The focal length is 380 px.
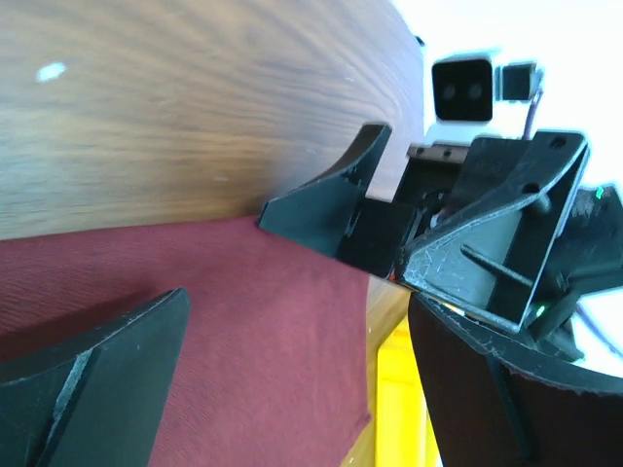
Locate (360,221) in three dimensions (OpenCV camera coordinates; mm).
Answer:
(29, -10, 255)

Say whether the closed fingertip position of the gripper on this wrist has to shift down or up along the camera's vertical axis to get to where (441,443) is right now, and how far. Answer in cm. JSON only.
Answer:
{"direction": "down", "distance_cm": 3.6}

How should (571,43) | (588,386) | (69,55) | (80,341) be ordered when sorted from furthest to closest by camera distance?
(571,43), (69,55), (80,341), (588,386)

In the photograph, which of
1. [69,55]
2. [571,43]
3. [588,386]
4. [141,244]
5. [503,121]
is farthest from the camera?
[571,43]

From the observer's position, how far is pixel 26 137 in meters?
0.116

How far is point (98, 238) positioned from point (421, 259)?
11.7 cm

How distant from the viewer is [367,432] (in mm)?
454

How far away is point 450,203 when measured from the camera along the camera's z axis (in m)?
0.218

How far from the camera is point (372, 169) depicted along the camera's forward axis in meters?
0.256

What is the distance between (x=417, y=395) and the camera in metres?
0.446

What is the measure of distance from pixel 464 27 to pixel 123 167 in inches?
28.03

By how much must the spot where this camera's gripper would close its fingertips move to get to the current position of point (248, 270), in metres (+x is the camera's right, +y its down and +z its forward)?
(-0.032, -0.005, 0.071)

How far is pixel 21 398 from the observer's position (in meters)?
0.064

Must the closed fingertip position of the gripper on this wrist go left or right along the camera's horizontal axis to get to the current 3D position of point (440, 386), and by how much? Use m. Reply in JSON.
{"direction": "right", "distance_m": 0.044}

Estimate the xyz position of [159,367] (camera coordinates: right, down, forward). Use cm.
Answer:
(-5.1, 4.2, 12.1)

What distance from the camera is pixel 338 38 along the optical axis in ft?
1.109

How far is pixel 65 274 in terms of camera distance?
12.5 cm

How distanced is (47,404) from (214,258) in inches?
4.91

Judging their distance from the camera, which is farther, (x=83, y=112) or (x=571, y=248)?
(x=571, y=248)

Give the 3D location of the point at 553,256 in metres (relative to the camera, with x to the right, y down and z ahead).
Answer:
(0.159, 0.013, 0.254)

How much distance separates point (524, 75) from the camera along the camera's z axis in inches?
8.73

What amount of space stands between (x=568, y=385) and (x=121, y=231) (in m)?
0.145

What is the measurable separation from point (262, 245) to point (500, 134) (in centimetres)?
16.8

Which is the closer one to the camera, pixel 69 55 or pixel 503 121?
pixel 69 55

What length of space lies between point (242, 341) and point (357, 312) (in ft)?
0.664

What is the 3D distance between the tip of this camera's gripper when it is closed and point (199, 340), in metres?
0.066

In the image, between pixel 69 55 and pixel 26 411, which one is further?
pixel 69 55
